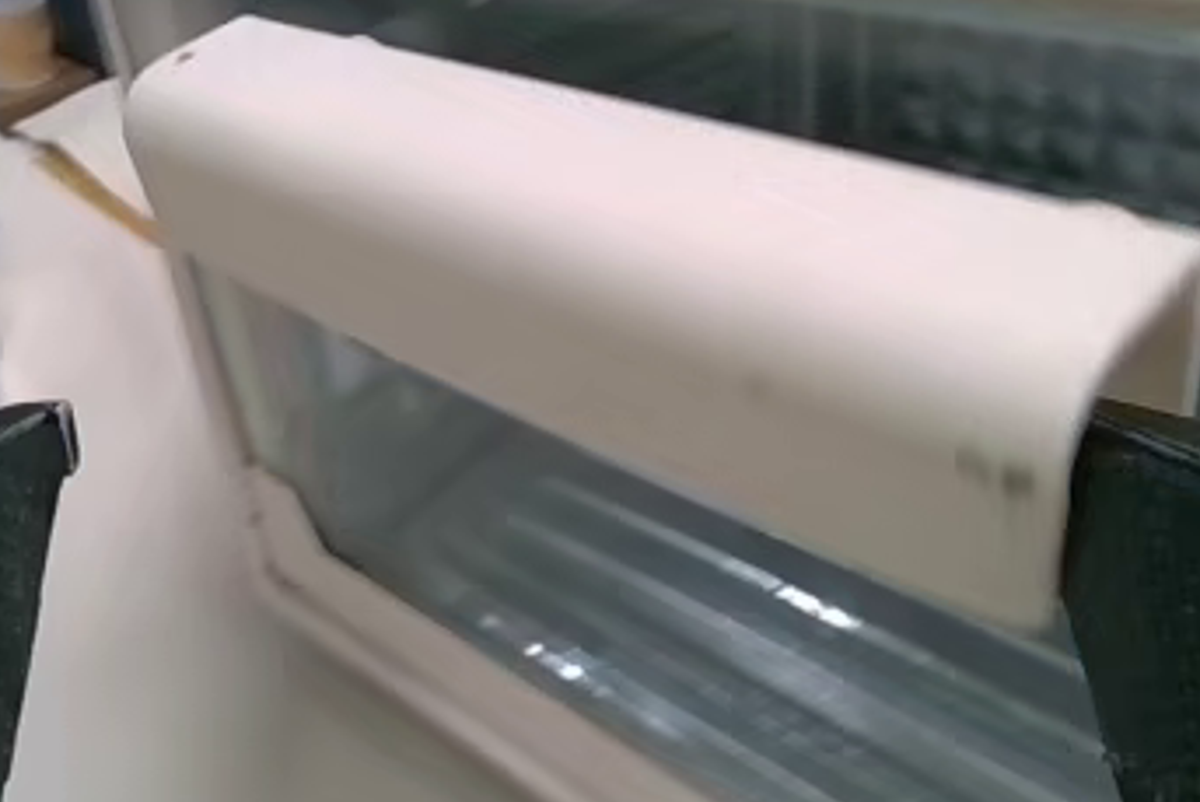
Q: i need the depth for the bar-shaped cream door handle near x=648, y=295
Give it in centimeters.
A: approximately 11.6 centimeters
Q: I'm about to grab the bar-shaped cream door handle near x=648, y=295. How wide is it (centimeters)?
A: approximately 3.3 centimeters
